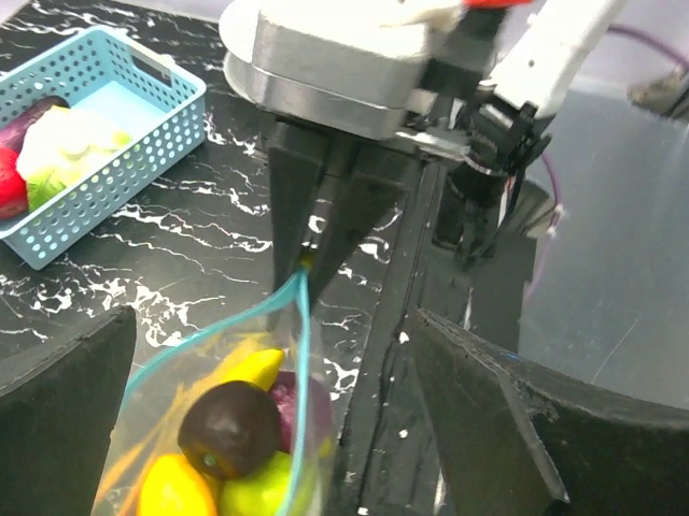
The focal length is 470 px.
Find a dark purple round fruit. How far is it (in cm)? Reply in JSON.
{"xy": [230, 424], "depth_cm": 27.8}
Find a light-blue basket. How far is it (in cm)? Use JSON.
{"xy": [123, 81], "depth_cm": 66.3}
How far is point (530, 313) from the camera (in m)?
0.496
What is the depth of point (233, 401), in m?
0.288
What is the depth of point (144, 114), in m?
0.643
